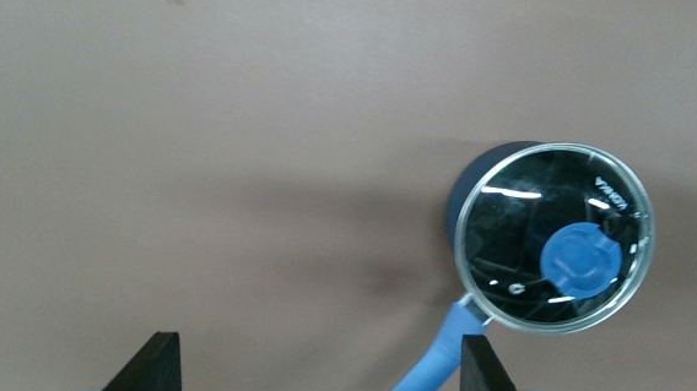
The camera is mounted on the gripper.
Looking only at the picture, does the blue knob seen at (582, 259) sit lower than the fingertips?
No

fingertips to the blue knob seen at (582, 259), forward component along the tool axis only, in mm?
201 millimeters

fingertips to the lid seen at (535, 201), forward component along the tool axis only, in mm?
243 millimeters

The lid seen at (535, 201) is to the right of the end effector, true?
Yes

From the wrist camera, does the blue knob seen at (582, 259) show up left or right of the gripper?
Right

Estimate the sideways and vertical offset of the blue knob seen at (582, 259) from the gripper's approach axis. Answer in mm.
188 millimeters to the right and 30 millimeters down

